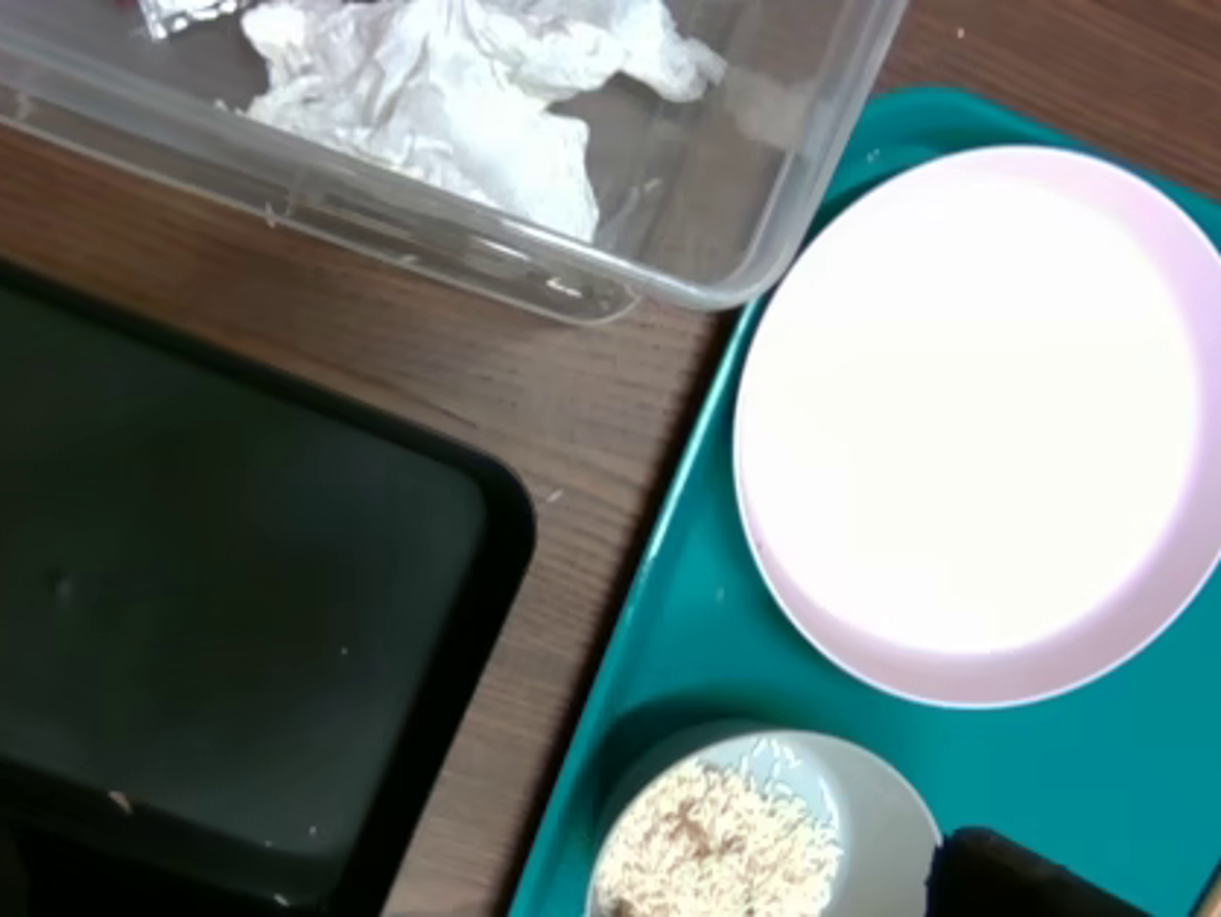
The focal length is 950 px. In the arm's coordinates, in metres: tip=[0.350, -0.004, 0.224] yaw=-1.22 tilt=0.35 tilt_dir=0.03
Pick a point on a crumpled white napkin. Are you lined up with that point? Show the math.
Crumpled white napkin: at (477, 71)
Where the gripper would land: (398, 544)
Error right in the picture ~ 0.021 m
Error up in the picture ~ 0.141 m
Picture right, in the arm's axes = (cos(yaw), sin(yaw)) = (cos(-1.22), sin(-1.22)) = (0.344, -0.939)
Picture up, in the arm's axes = (-sin(yaw), cos(yaw)) = (0.939, 0.344)
Move = error right * picture right + error up * picture up = 0.021 * (0.344, -0.939) + 0.141 * (0.939, 0.344) = (0.140, 0.029) m
Target = tip + move = (0.350, -0.004) + (0.140, 0.029) = (0.490, 0.025) m
Length of the move = sqrt(0.140**2 + 0.029**2) = 0.143 m
Lined up (within 0.02 m)? 0.143 >= 0.02, so no
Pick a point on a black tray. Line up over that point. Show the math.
Black tray: at (42, 556)
Where the gripper would land: (398, 544)
Error right in the picture ~ -0.117 m
Error up in the picture ~ -0.004 m
Picture right, in the arm's axes = (cos(yaw), sin(yaw)) = (cos(-1.22), sin(-1.22)) = (0.344, -0.939)
Picture up, in the arm's axes = (-sin(yaw), cos(yaw)) = (0.939, 0.344)
Move = error right * picture right + error up * picture up = -0.117 * (0.344, -0.939) + (-0.004) * (0.939, 0.344) = (-0.044, 0.108) m
Target = tip + move = (0.350, -0.004) + (-0.044, 0.108) = (0.306, 0.104) m
Length of the move = sqrt((-0.044)**2 + 0.108**2) = 0.117 m
Lined up before moving (within 0.02 m)? 0.117 >= 0.02, so no
